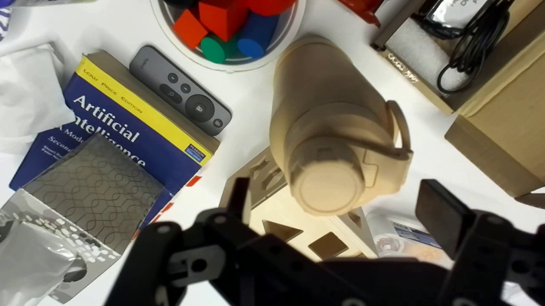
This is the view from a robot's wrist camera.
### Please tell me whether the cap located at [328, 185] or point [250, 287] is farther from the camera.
cap located at [328, 185]

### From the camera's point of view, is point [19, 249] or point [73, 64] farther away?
point [73, 64]

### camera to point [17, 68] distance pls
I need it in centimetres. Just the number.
38.6

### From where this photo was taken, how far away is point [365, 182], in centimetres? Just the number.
18.2

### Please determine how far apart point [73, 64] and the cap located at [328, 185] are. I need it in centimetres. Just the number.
39.0

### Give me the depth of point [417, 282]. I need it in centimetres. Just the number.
8.7

